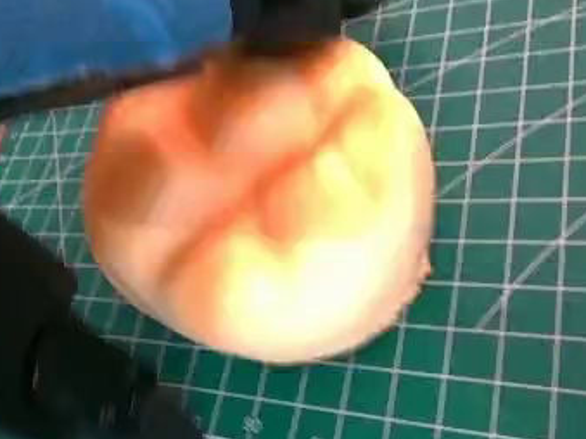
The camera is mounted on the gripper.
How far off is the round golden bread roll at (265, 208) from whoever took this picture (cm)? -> 12.5
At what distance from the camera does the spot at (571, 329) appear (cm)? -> 12.9
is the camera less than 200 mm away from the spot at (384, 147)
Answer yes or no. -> yes
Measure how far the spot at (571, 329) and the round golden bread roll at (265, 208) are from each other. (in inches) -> 2.4
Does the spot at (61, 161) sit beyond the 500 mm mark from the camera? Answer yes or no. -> no
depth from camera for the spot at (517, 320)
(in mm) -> 134
